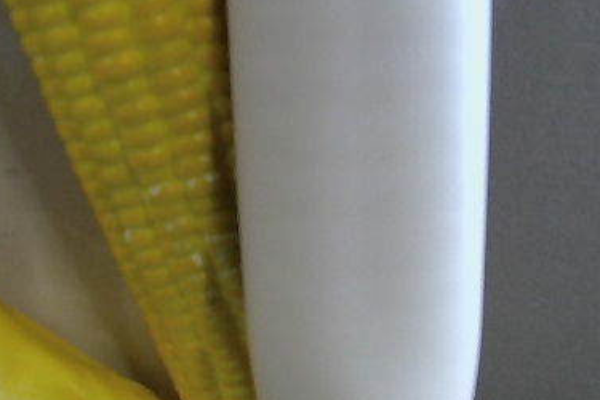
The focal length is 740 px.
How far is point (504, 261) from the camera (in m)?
0.198
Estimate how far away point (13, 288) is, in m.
0.193
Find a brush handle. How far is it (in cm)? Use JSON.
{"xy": [359, 16], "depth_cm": 10.0}
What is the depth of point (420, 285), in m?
0.106
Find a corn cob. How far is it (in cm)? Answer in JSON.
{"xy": [117, 8], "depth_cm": 12.0}
